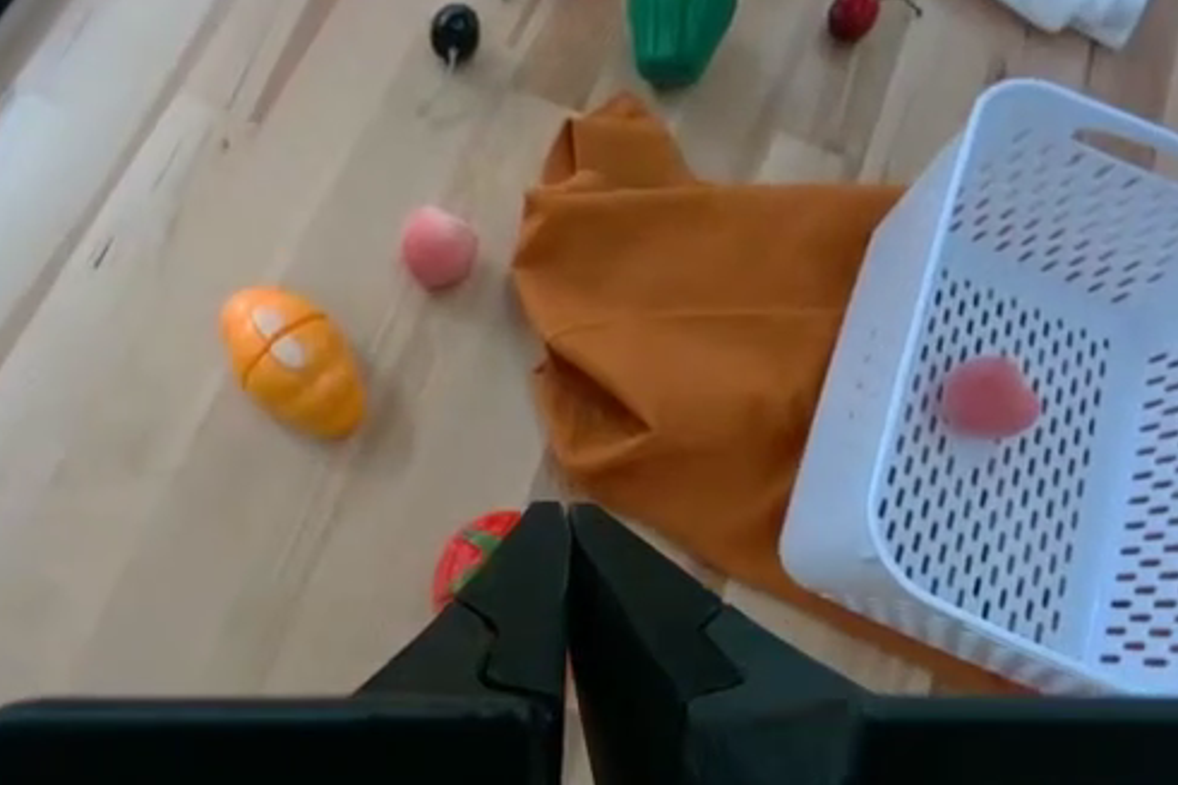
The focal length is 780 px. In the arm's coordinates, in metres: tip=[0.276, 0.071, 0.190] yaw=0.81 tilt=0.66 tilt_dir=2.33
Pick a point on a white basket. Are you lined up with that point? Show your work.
White basket: at (1054, 548)
Spot straight below the gripper: (514, 616)
Error right in the image ≈ 0.219 m
Error up in the image ≈ 0.025 m
Image right, in the arm's axes = (cos(yaw), sin(yaw)) = (cos(0.81), sin(0.81)) = (0.689, 0.724)
Image up, in the arm's axes = (-sin(yaw), cos(yaw)) = (-0.724, 0.689)
Move = error right × image right + error up × image up = 0.219 × (0.689, 0.724) + 0.025 × (-0.724, 0.689) = (0.133, 0.176) m
Goal = tip + move = (0.276, 0.071) + (0.133, 0.176) = (0.409, 0.247) m
Distance to move = √(0.133² + 0.176²) = 0.221 m
Lined up (within 0.02 m)? 0.221 ≥ 0.02, so no
